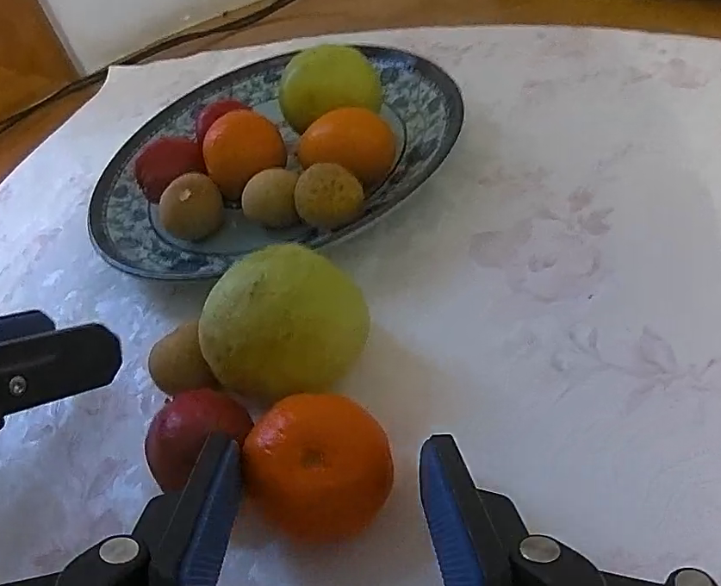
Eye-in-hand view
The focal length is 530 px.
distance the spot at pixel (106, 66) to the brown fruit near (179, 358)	18.4in
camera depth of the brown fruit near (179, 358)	5.9in
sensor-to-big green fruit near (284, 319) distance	5.2in
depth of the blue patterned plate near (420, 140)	8.5in
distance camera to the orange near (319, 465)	4.3in
